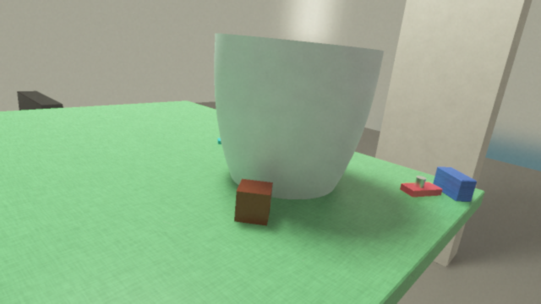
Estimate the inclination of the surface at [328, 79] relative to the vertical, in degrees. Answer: 2
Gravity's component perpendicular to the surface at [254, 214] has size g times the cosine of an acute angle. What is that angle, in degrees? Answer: 90
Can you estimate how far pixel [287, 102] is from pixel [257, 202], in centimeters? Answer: 12.9
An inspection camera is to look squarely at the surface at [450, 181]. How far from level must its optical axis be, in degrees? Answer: 0
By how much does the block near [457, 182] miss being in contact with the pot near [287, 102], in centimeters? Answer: 16.4
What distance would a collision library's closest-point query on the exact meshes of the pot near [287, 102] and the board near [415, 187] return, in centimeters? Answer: 10.2
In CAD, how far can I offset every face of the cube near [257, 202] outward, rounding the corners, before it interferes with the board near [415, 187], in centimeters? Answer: 25.1
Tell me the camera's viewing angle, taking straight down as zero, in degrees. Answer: 73
